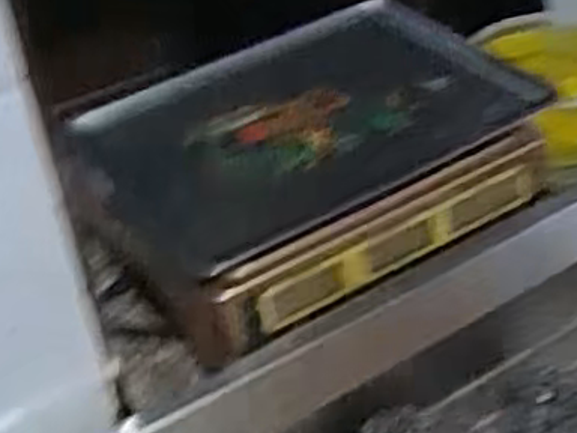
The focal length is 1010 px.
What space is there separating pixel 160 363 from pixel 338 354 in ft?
0.475

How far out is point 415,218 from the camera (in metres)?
0.773

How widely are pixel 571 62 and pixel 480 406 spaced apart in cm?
35.9

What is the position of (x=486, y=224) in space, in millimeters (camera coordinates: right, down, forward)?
(156, 6, 805)

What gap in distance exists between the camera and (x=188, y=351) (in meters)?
0.768

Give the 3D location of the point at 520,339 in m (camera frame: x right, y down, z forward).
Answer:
(0.186, 0.098, 0.815)

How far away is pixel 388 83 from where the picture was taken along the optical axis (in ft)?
2.854

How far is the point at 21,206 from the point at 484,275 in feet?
1.258

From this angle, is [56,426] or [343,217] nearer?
[56,426]

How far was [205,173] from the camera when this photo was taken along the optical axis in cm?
80.6

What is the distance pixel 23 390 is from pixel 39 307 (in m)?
0.059

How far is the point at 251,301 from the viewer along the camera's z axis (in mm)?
723

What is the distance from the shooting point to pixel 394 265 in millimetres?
771

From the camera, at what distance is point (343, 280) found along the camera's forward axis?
29.59 inches

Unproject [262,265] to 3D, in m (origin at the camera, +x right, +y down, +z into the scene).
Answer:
(-0.019, 0.035, 0.715)

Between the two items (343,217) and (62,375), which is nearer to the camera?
(62,375)

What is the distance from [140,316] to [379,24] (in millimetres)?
346

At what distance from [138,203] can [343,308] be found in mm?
176

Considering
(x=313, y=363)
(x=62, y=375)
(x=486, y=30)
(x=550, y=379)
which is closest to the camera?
(x=62, y=375)

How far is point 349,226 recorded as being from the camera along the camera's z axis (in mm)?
743

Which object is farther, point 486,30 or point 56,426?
point 486,30

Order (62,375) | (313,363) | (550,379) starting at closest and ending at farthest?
(62,375)
(313,363)
(550,379)

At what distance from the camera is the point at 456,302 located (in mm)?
760
